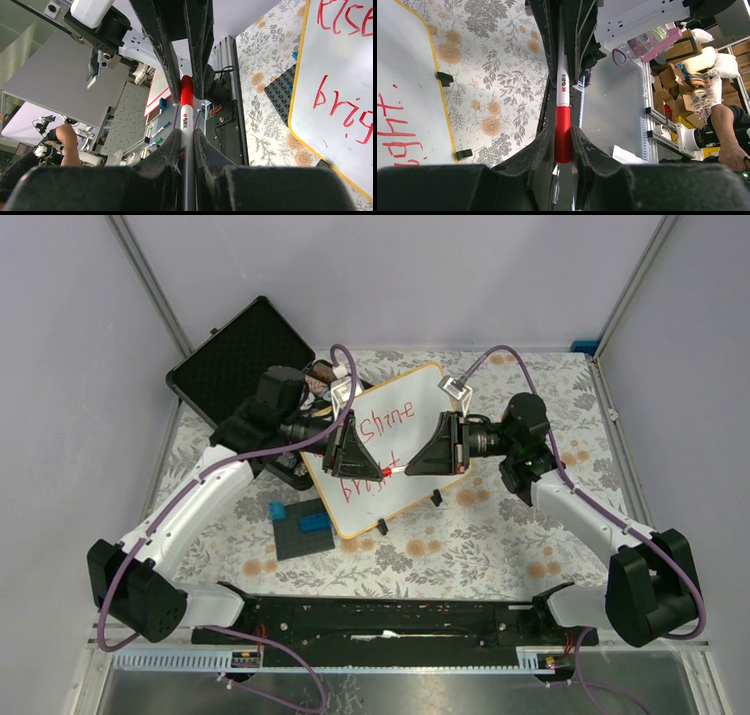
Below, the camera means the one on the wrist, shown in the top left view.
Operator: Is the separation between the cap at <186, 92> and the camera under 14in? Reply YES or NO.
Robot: YES
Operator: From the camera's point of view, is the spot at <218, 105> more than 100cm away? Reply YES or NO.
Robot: NO
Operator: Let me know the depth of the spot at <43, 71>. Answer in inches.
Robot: 82.9in
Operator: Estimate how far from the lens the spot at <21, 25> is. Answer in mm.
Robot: 2751mm
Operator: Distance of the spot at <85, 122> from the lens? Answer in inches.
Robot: 85.7in
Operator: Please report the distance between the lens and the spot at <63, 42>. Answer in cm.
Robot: 235.1cm
